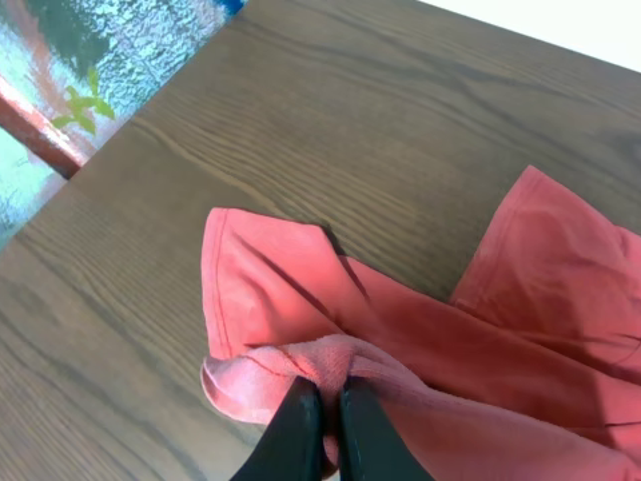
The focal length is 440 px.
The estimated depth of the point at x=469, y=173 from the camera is 0.447 m.
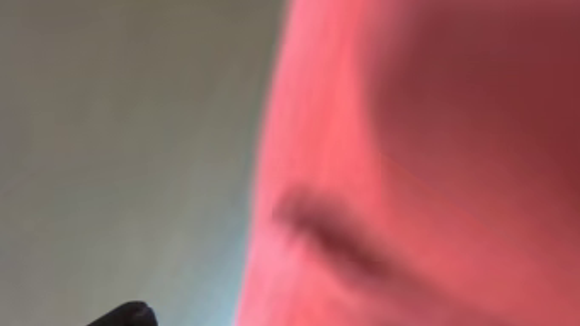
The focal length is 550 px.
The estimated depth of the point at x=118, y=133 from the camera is 0.218 m.
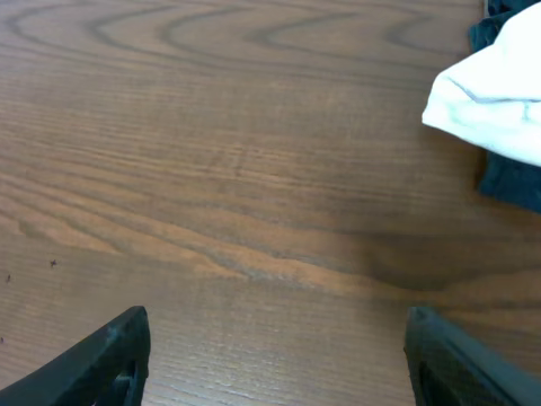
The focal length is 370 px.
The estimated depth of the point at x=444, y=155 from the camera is 0.297 m.
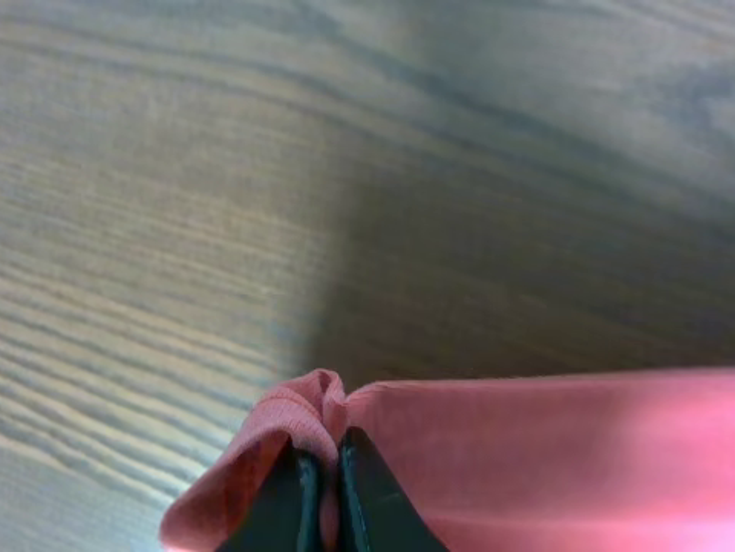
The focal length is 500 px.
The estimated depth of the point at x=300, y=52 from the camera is 0.251 m.
